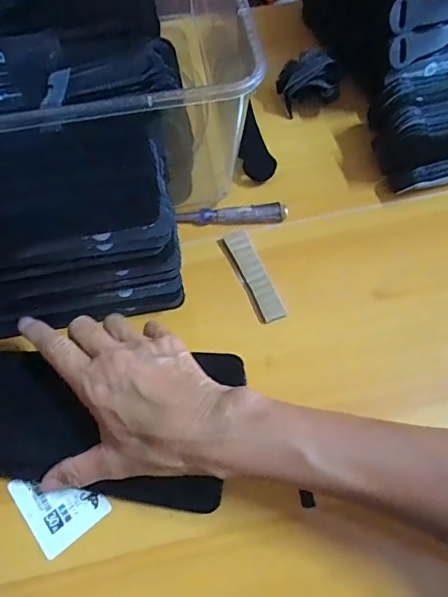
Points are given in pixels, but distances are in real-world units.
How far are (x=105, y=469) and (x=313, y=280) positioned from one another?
0.693 ft

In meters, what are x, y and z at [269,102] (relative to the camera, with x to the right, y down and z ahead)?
(0.046, -0.196, 0.472)

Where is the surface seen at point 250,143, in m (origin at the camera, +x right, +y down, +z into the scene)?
(0.025, -0.143, 0.434)

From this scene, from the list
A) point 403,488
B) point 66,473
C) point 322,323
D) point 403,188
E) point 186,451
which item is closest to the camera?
point 403,488

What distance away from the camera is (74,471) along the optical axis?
11.71 inches

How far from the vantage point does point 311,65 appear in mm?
431

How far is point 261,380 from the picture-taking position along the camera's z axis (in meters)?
0.35

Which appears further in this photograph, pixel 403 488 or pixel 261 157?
pixel 261 157

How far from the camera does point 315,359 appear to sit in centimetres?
35.8

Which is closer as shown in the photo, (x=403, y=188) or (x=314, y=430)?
(x=314, y=430)

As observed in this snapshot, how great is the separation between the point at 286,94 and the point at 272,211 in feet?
0.43

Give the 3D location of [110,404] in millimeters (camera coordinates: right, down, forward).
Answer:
(-68, 64, 284)

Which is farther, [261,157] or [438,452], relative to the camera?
[261,157]

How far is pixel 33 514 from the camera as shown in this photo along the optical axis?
12.50 inches

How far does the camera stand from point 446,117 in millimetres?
385

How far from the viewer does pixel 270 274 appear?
386mm

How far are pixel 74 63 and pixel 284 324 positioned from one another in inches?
11.22

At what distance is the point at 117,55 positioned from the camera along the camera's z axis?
1.316 ft

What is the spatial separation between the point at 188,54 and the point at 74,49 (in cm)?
13.8

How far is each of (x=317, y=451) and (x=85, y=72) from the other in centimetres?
34.7

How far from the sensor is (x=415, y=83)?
0.41 meters

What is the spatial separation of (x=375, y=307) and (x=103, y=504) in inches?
10.00

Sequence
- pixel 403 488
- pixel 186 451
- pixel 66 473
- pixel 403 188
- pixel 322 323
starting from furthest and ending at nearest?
1. pixel 403 188
2. pixel 322 323
3. pixel 66 473
4. pixel 186 451
5. pixel 403 488
